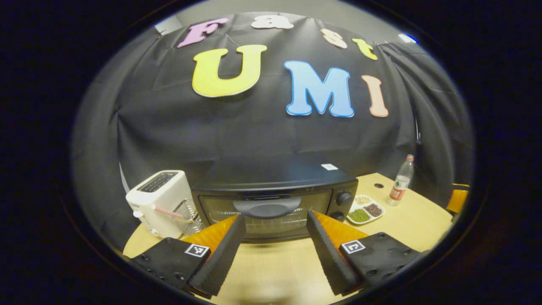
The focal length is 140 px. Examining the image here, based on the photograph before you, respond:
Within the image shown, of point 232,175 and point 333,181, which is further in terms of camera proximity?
point 232,175

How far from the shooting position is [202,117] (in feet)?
1.710

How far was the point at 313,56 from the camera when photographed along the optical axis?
523 millimetres

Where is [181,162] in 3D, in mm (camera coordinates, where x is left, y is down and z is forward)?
(433, 39, 550)

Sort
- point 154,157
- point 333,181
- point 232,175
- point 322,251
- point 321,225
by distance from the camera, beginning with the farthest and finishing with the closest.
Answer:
point 154,157 > point 232,175 > point 333,181 > point 321,225 > point 322,251

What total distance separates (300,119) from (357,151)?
15.32 inches

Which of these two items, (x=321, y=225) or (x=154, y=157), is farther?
(x=154, y=157)

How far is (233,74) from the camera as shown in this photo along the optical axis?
19.67 inches

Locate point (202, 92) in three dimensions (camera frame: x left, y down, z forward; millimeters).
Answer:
(310, -319, 490)

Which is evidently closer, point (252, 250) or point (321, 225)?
point (321, 225)

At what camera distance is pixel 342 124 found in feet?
2.005

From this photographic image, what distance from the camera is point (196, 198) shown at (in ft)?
0.725

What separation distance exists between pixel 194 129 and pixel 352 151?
0.804 metres

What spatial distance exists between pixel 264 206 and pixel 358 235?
174 mm

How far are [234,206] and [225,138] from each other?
0.408 m

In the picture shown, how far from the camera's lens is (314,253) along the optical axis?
24.4cm

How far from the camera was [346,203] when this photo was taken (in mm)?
251

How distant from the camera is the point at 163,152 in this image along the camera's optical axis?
520 millimetres

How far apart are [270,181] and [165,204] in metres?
0.283

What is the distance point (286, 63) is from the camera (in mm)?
516

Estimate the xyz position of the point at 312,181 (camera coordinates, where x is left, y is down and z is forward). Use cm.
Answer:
(-8.1, 6.0, 25.3)

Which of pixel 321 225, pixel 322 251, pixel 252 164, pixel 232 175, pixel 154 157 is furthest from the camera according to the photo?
pixel 154 157

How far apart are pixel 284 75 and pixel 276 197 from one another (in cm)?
59.7
